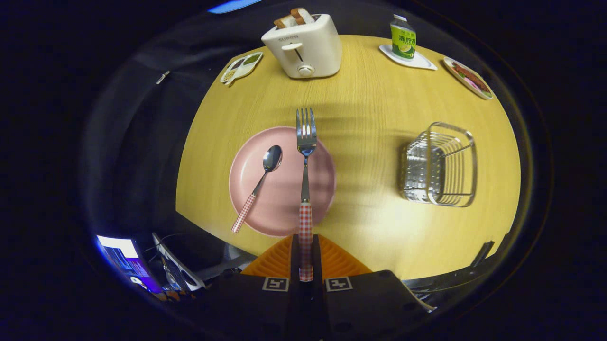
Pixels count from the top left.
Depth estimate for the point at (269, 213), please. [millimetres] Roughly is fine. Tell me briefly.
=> Looks like 270 mm.
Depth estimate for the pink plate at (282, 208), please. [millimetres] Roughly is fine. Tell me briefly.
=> Looks like 264 mm.
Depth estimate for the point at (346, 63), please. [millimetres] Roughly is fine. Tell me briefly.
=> Looks like 276 mm.
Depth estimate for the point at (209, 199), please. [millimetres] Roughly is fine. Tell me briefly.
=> Looks like 337 mm.
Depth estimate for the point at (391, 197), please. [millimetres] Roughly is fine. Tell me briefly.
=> Looks like 215 mm.
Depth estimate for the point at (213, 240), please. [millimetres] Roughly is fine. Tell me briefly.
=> Looks like 885 mm.
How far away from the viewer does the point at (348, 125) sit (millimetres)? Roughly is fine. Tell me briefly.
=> Around 257 mm.
